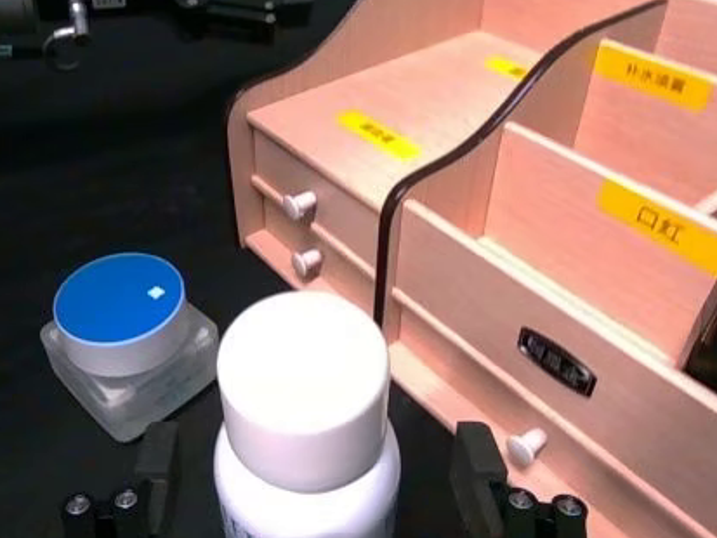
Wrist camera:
(1) Length of the straight line joining the spot at pixel 403,498 and the spot at pixel 502,504 in millimetres? No need to be exact.
Solution: 144 mm
(2) How far is it from the spot at pixel 129,153 over to the tiered storage box seen at 638,400 in millimetres? No need to be exact.
Solution: 357 mm
(3) Quick one: depth of the spot at pixel 403,498 in millimetres? No need to be exact.
Solution: 284 mm
(4) Identify whichever of the tiered storage box seen at 638,400 and the spot at pixel 221,80 lies farther from the camera.
Solution: the spot at pixel 221,80
